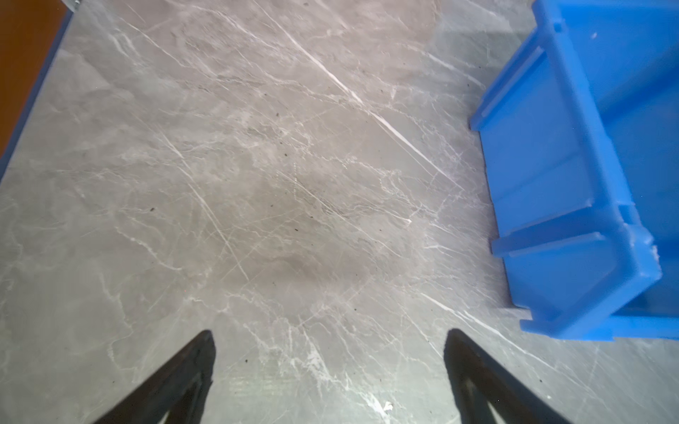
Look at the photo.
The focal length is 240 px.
(1) What's the forward offset of the bin at (x=551, y=183) from the fingertips along the tool axis? Answer in a sentence.
Solution: In the pointing direction, the distance still to close between the jaws and the bin at (x=551, y=183) is 4.1 inches.
(2) left or right of the gripper, the bin at (x=551, y=183)? Tell me briefly.
Solution: Measured against the claw, the bin at (x=551, y=183) lies right.
(3) up or down, gripper frame, gripper line to the bin at (x=551, y=183), how far
Answer in a sentence.
Solution: In the end effector frame, the vertical misalignment between the approach axis and the bin at (x=551, y=183) is 0.9 inches up.
